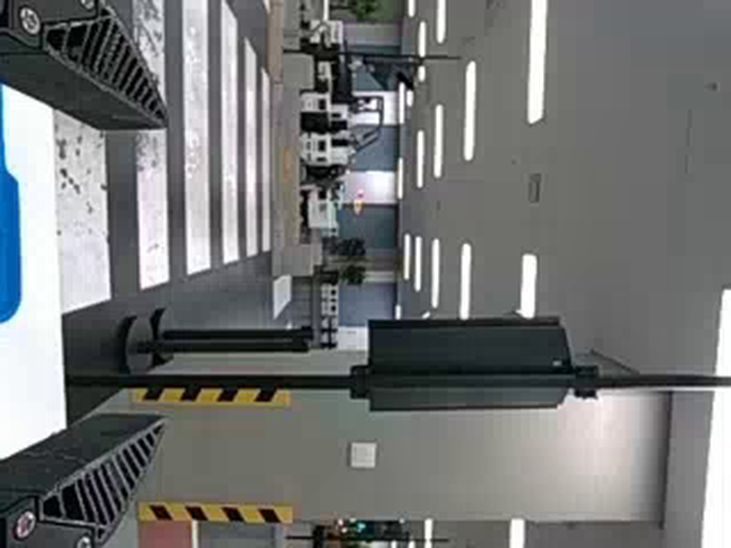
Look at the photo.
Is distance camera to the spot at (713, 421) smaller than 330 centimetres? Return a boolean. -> true
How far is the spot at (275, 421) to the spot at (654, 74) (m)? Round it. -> 2.71 metres
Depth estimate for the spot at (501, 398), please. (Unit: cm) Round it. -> 182 centimetres
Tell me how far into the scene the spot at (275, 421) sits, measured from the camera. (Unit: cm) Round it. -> 246 centimetres
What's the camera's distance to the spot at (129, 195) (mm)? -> 2384 millimetres
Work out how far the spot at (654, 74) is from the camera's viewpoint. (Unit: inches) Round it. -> 106 inches
